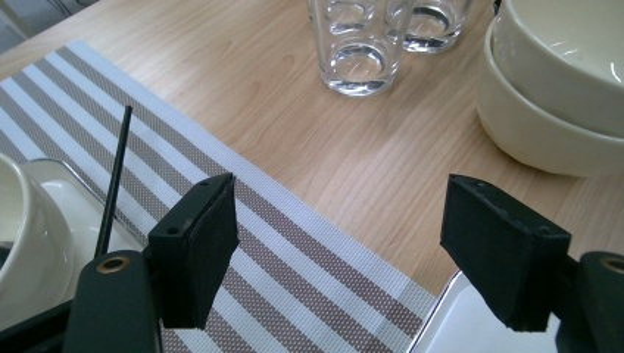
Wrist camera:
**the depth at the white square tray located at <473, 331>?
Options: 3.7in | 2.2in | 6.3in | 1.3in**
6.3in

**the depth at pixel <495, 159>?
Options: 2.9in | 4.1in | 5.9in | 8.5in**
8.5in

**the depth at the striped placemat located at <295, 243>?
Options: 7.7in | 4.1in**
7.7in

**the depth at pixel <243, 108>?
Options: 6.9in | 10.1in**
10.1in

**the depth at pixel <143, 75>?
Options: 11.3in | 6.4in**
11.3in

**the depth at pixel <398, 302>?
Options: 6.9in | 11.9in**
6.9in

